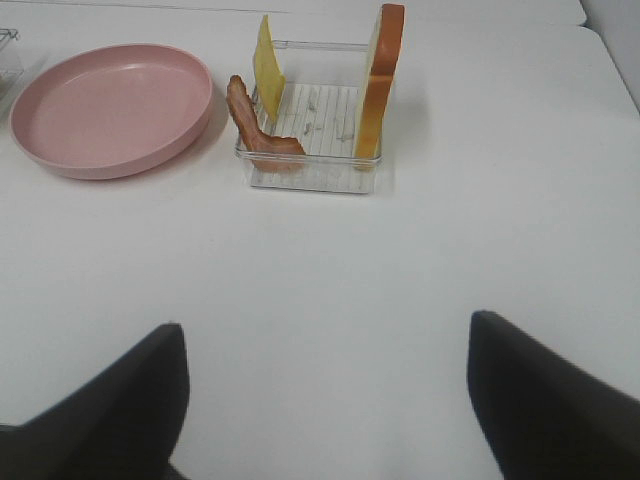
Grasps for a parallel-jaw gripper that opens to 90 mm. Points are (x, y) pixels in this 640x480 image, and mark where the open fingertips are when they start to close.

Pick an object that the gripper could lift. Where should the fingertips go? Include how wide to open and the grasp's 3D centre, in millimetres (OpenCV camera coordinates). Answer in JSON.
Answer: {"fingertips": [[182, 128], [221, 143]], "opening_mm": 50, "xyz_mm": [-123, -90, 520]}

